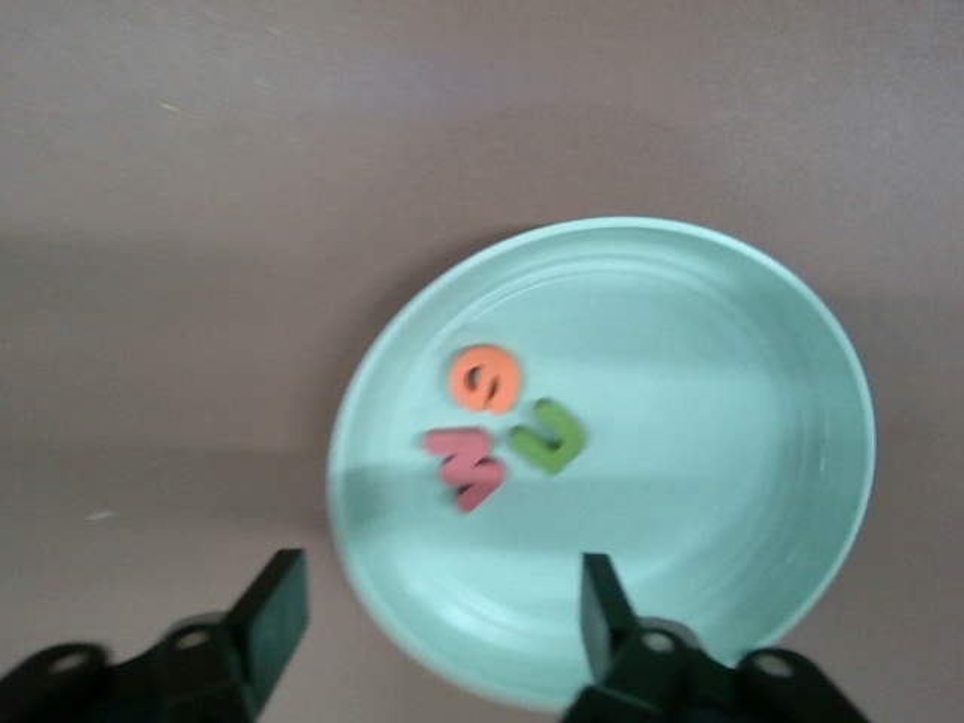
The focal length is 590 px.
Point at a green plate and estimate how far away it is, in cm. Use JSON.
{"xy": [723, 452], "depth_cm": 23.3}
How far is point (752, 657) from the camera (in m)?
0.104
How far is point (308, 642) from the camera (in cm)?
26.2
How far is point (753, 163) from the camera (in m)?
0.209
